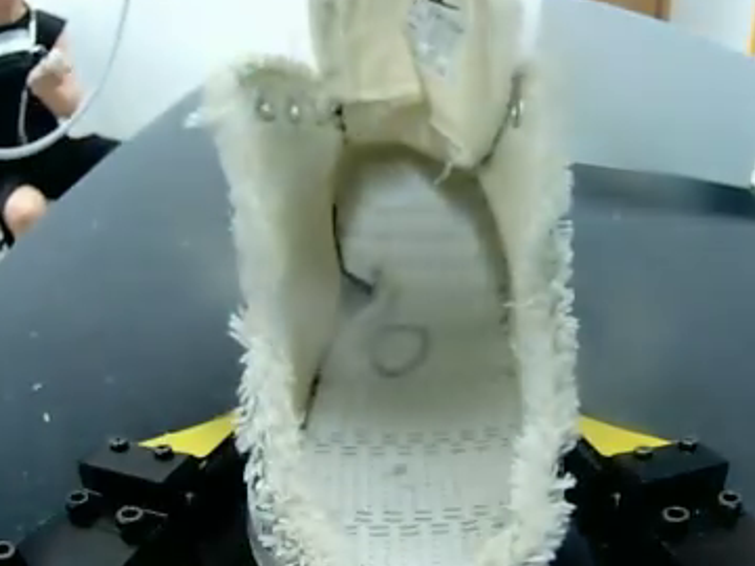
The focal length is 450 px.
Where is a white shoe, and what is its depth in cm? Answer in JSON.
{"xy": [418, 30], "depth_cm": 14.9}
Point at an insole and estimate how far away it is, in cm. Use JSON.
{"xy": [414, 411], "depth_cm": 12.6}
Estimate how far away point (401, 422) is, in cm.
12.3
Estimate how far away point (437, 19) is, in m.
0.14
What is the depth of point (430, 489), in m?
0.10
